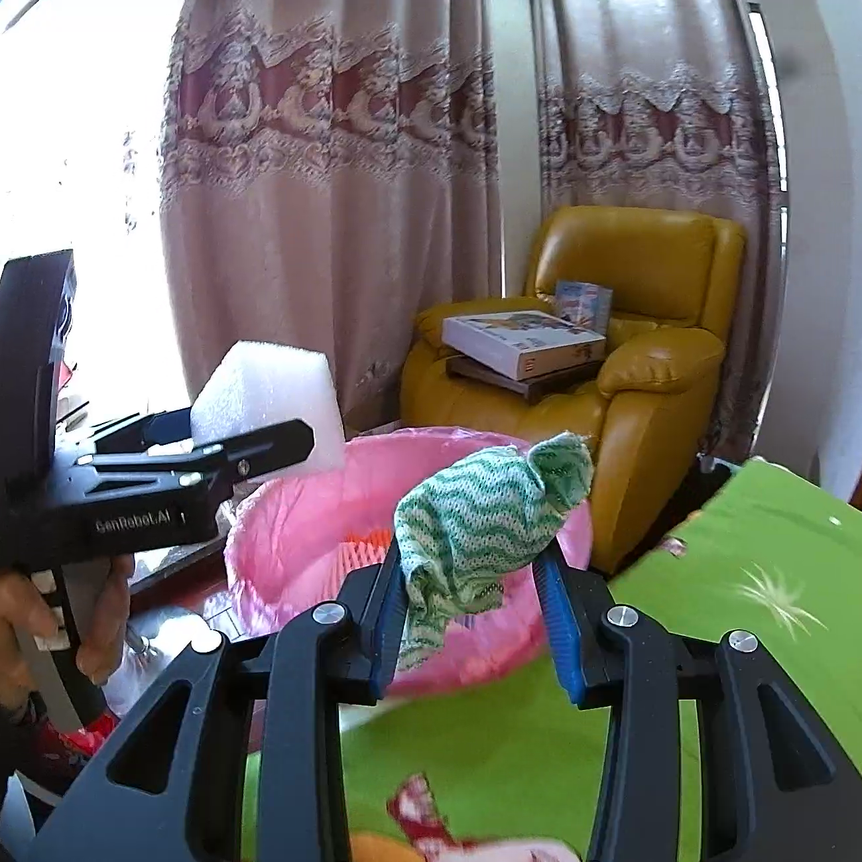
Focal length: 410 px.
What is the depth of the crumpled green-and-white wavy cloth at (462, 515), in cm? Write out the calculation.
True size ≈ 3.4 cm
Opposite edges: (432, 475), (507, 575)
Size in pixels = sqrt((507 - 432)^2 + (575 - 475)^2) = 125 px
Distance = focal length * true size / size in pixels = 410 * 3.4 / 125 = 11.2 cm
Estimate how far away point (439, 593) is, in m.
0.103
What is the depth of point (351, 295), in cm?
123.1
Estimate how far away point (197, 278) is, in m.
0.791
